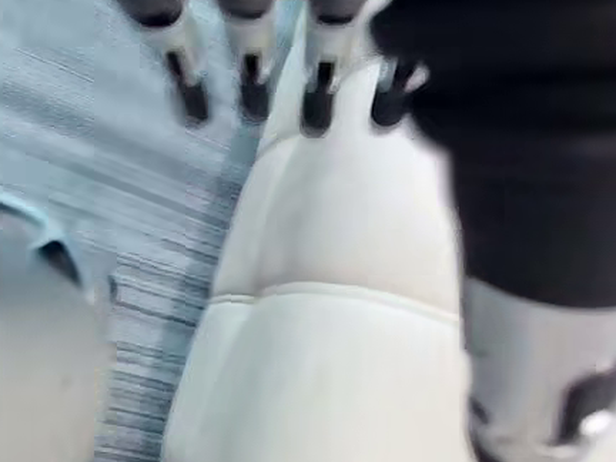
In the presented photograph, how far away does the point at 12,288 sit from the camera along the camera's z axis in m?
0.119

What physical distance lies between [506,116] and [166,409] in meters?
0.580

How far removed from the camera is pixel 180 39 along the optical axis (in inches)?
5.20

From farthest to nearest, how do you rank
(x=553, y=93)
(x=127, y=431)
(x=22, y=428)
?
(x=127, y=431) → (x=22, y=428) → (x=553, y=93)

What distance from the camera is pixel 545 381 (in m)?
0.070

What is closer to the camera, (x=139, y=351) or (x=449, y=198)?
(x=449, y=198)

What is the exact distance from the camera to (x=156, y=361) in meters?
0.542

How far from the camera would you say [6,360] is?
0.362ft

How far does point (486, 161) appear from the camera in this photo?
55 millimetres

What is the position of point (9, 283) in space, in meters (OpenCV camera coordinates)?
(-0.085, 0.015, 0.119)

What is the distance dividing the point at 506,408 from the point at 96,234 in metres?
0.540

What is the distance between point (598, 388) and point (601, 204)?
0.113ft

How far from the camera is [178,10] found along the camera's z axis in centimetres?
11.8

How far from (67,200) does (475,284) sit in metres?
0.554

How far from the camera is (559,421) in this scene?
75mm

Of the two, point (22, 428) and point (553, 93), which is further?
point (22, 428)

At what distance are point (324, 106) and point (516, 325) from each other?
0.144 meters

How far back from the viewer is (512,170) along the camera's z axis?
5.4cm

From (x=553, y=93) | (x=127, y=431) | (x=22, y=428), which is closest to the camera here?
(x=553, y=93)

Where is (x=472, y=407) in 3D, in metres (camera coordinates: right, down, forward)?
(0.031, 0.033, 0.083)

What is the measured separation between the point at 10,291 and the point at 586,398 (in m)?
0.136

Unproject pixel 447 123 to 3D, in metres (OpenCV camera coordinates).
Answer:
(0.018, -0.014, 0.057)
